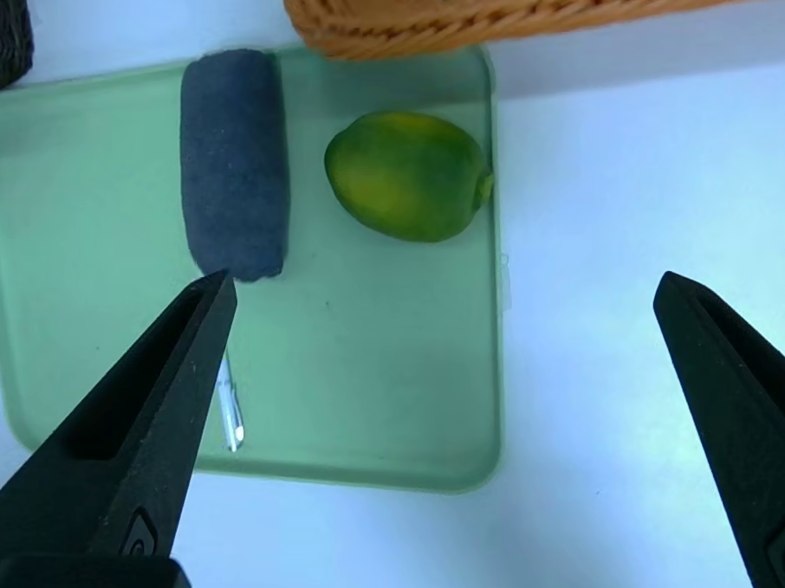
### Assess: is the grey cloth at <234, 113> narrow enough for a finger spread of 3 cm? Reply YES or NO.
NO

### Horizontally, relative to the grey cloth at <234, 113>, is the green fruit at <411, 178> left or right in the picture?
right

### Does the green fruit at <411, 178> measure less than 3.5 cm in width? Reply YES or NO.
NO

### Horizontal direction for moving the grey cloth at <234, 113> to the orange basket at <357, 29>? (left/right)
right

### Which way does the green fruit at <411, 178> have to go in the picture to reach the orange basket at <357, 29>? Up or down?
up

